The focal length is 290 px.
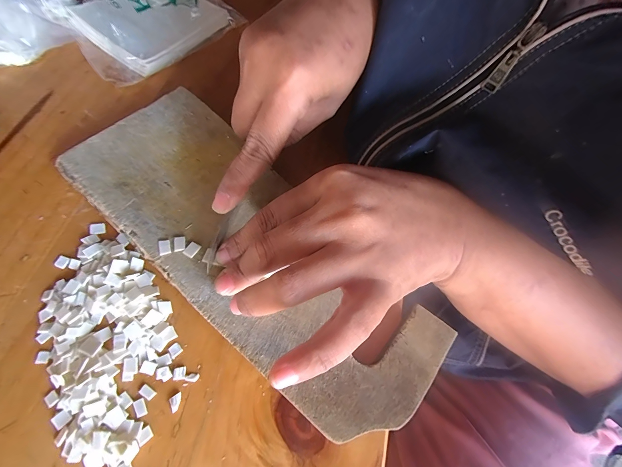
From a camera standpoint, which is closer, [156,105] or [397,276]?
[397,276]

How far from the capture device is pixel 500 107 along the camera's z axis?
17.2 centimetres

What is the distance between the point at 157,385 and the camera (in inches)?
6.32

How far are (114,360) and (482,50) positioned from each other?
27.2 centimetres

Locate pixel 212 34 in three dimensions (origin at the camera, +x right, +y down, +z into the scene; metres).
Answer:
(-0.094, -0.188, 0.274)

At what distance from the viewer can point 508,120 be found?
6.68 inches

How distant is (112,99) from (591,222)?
32.1cm

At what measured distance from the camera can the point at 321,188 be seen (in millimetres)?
141

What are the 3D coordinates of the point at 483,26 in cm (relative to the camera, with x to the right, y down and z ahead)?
(9.7, -11.6, 16.3)

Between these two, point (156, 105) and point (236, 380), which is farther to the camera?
point (156, 105)

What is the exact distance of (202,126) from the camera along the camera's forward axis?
218mm

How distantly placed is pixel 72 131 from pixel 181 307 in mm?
167

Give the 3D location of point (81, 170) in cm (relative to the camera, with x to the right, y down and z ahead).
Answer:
(-15.3, -4.2, 19.2)

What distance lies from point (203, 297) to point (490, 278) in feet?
0.53

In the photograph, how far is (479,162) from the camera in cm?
15.3

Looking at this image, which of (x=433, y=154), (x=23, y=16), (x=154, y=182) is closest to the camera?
(x=433, y=154)

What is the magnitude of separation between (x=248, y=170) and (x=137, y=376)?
131mm

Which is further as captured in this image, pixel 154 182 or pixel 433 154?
pixel 154 182

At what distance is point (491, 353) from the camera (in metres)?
0.24

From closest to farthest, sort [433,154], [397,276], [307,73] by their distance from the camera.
1. [397,276]
2. [307,73]
3. [433,154]

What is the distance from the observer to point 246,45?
0.16 meters

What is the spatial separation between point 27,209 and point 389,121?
24.8 centimetres

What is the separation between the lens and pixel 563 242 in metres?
0.13
